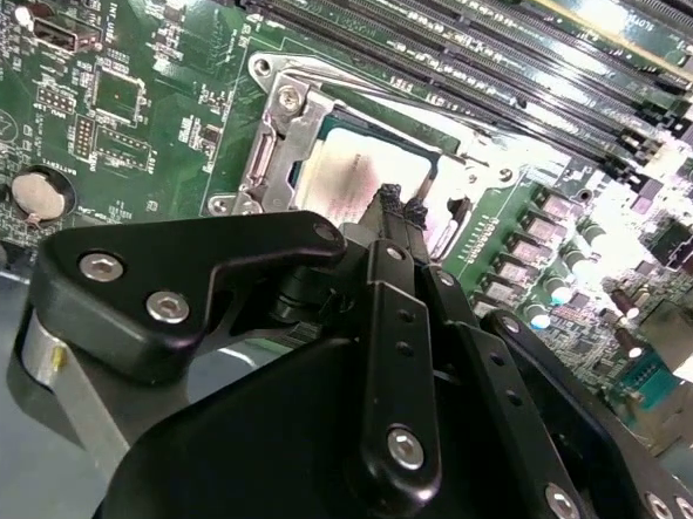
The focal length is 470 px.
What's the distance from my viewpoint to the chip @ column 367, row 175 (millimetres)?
164
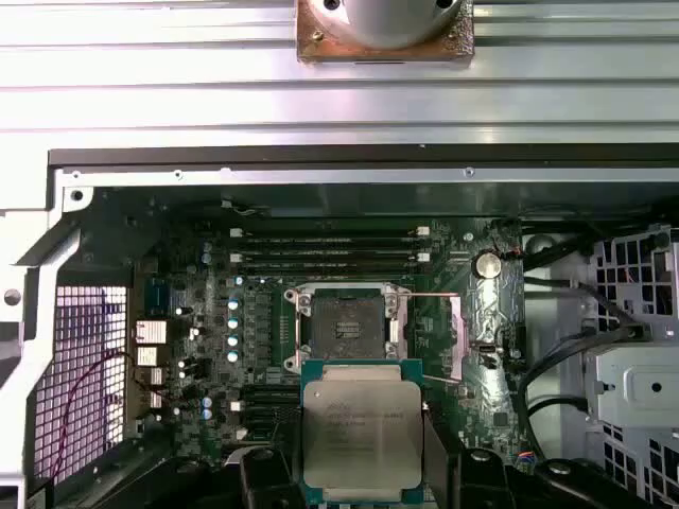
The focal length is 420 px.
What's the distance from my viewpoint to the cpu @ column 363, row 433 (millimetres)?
151
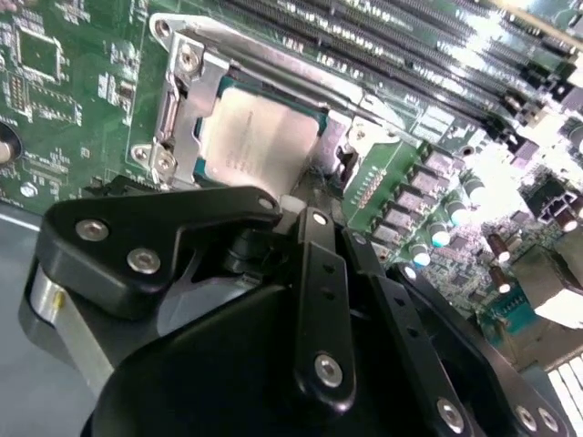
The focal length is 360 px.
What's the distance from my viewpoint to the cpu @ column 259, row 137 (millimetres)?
143
